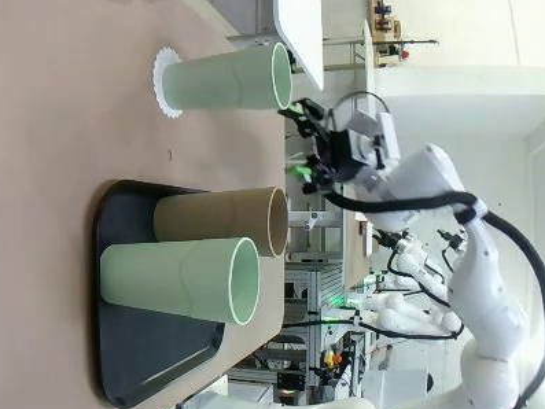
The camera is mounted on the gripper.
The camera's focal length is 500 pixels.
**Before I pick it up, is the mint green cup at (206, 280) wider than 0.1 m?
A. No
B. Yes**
A

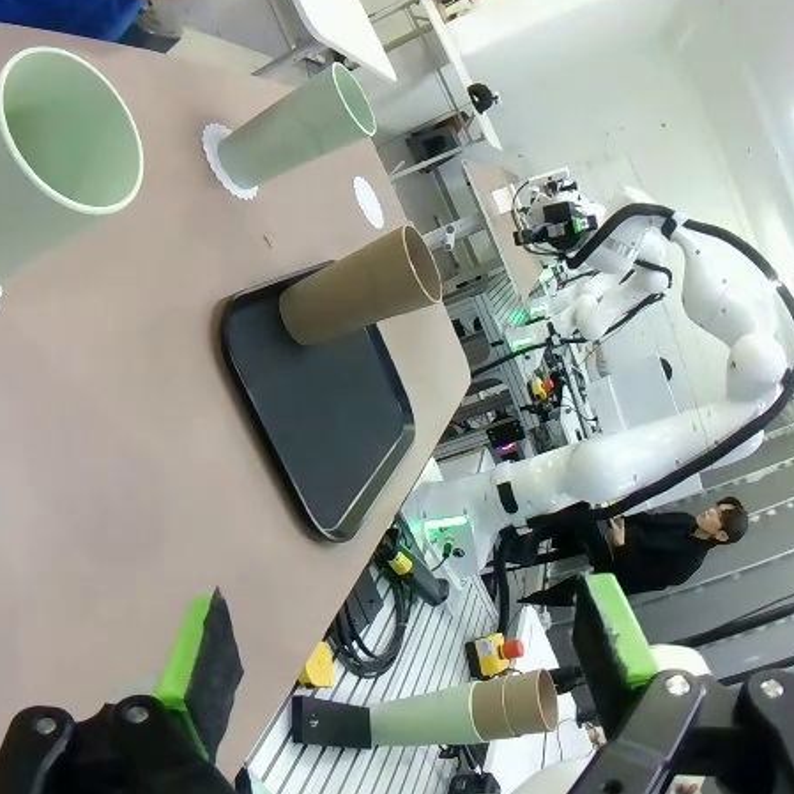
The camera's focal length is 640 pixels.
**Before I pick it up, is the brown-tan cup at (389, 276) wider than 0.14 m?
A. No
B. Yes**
A

